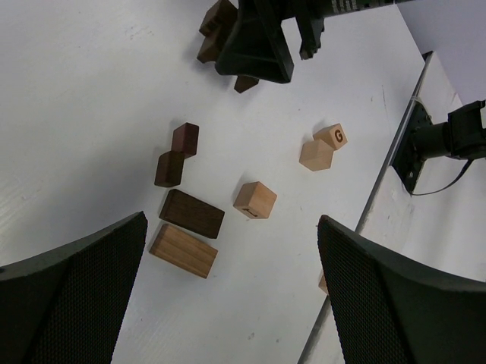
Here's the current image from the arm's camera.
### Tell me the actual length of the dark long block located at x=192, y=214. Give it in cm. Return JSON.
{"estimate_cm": 6}

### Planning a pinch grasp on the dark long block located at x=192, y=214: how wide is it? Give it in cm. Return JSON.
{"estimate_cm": 3}

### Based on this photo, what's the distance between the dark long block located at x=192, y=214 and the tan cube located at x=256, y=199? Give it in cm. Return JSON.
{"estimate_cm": 7}

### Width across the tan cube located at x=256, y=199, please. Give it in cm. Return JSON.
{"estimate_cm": 4}

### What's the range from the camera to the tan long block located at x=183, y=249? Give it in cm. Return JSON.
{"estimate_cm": 27}

